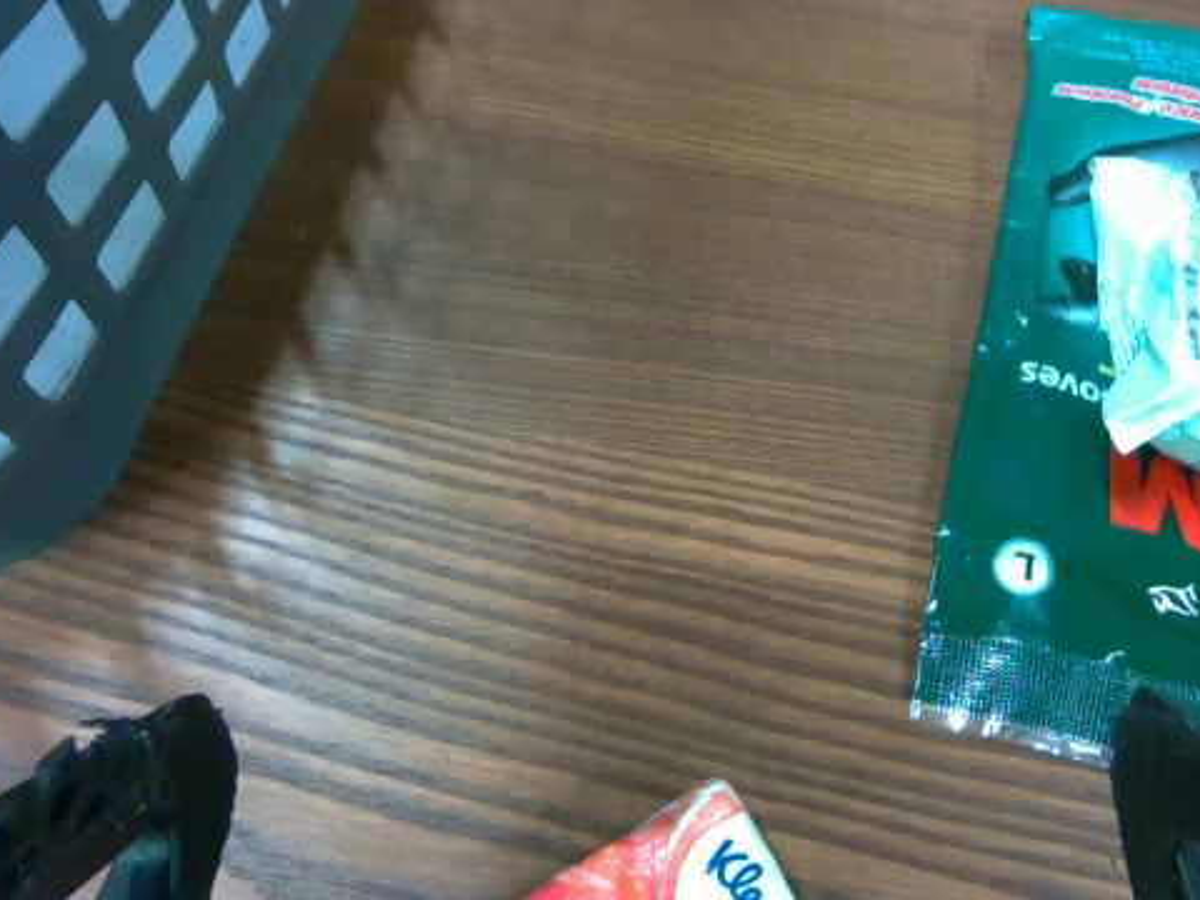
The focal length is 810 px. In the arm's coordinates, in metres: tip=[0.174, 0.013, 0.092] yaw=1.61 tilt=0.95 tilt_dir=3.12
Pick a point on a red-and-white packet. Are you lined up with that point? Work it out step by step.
Red-and-white packet: at (693, 858)
Where the gripper would land if lowered vertically: (646, 810)
Offset right in the image ≈ 0.010 m
Offset up in the image ≈ -0.011 m
Image right, in the arm's axes = (cos(yaw), sin(yaw)) = (cos(1.61), sin(1.61)) = (-0.039, 0.999)
Image up, in the arm's axes = (-sin(yaw), cos(yaw)) = (-0.999, -0.039)
Move = offset right · image right + offset up · image up = 0.010 · (-0.039, 0.999) + (-0.011) · (-0.999, -0.039) = (0.011, 0.010) m
New position = tip + move = (0.174, 0.013) + (0.011, 0.010) = (0.185, 0.023) m
Length of the move = √(0.011² + 0.010²) = 0.015 m
Lined up (within 0.02 m)? 0.015 < 0.02, so yes
